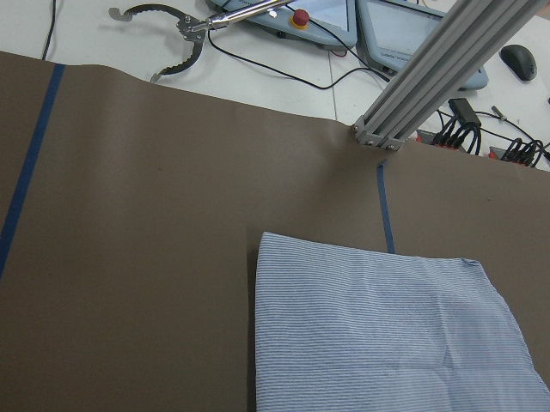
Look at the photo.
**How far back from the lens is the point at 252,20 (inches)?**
28.1 inches

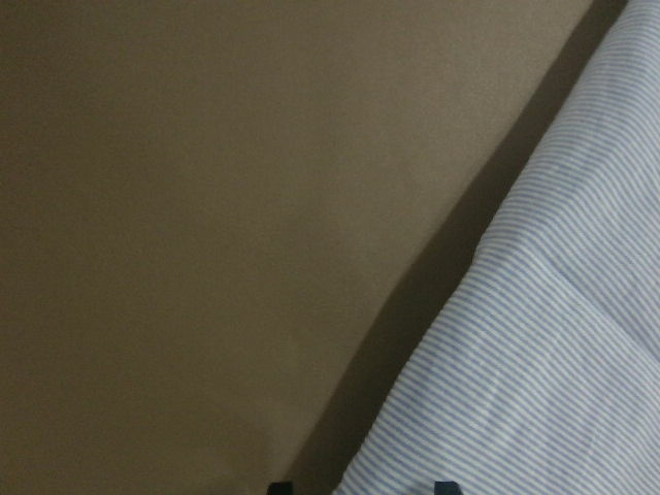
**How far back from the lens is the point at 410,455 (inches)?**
6.0 inches

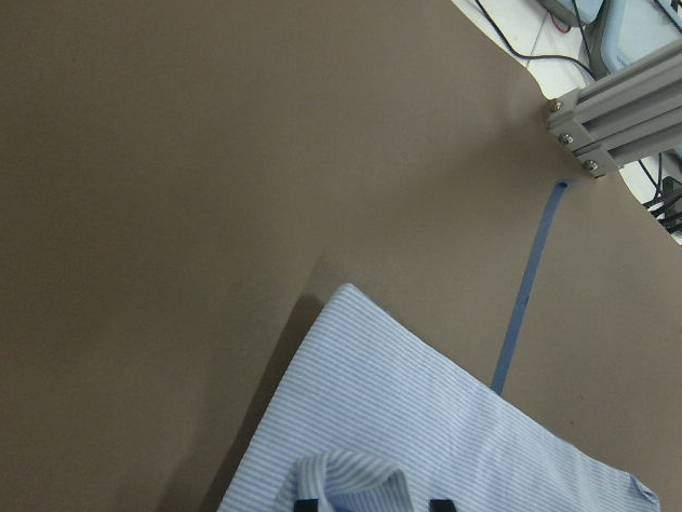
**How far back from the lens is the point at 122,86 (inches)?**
9.1 inches

